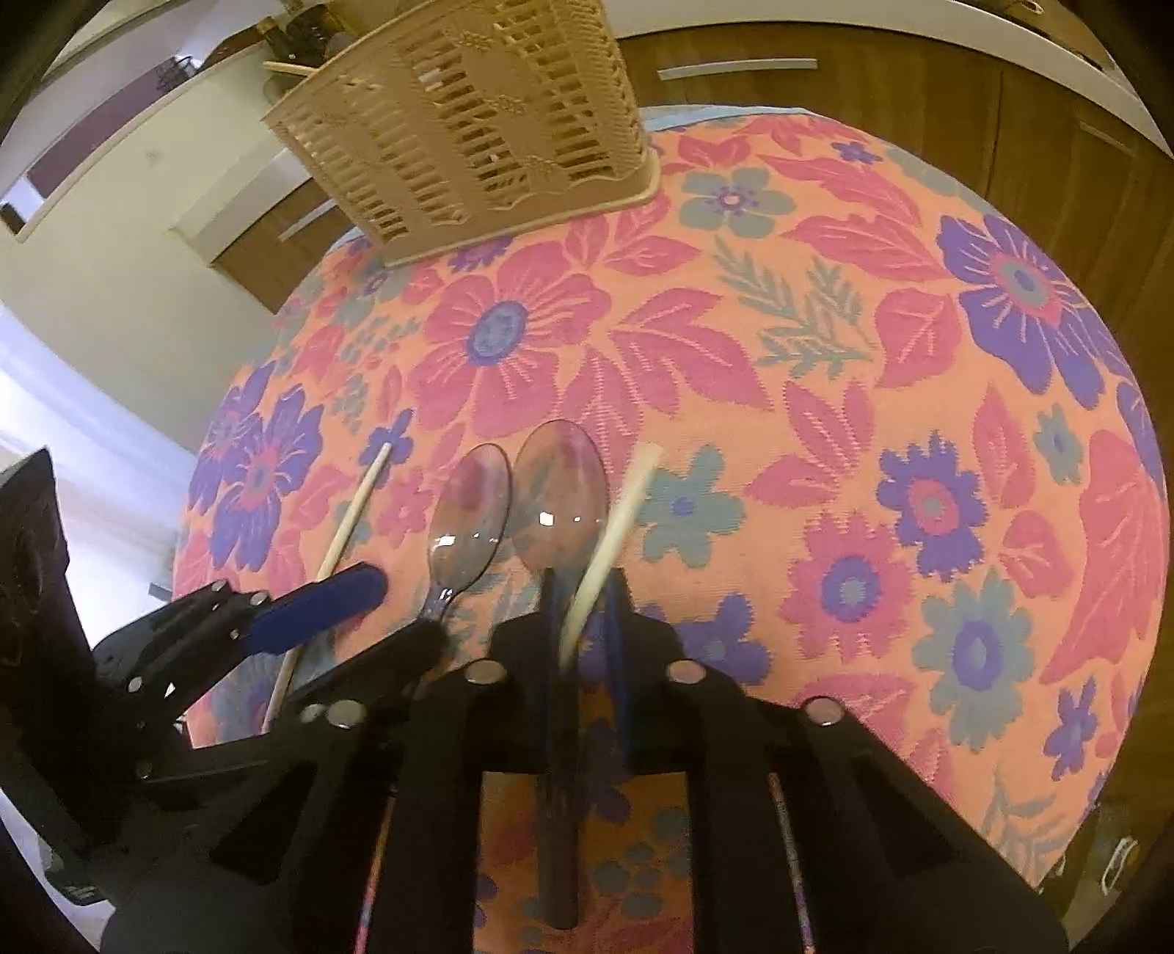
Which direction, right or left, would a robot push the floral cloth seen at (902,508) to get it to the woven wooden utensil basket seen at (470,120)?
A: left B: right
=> A
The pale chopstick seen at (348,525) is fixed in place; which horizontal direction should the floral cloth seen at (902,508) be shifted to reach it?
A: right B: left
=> B
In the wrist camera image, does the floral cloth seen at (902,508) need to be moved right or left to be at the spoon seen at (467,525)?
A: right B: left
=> B
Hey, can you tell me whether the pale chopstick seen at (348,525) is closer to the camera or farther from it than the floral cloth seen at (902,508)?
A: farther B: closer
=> A
